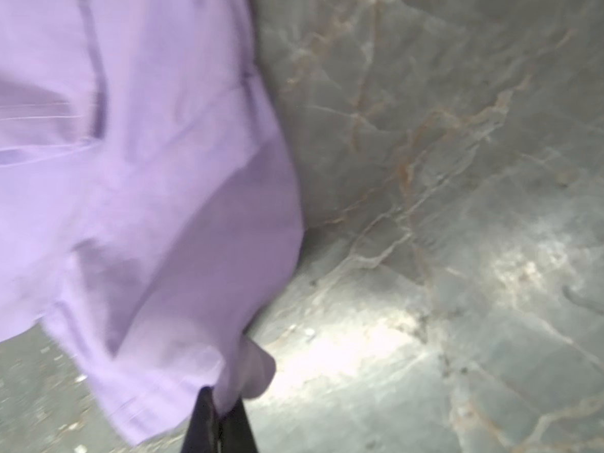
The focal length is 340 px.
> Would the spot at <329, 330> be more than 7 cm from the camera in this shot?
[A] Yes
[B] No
[A]
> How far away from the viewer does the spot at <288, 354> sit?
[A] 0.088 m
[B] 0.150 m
[B]
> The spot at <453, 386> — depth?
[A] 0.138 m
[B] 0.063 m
[A]
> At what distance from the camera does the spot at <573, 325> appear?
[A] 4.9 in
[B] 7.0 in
[A]
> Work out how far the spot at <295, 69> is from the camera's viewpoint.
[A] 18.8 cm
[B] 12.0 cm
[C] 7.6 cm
[B]
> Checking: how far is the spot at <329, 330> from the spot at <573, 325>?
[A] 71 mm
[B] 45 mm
[A]
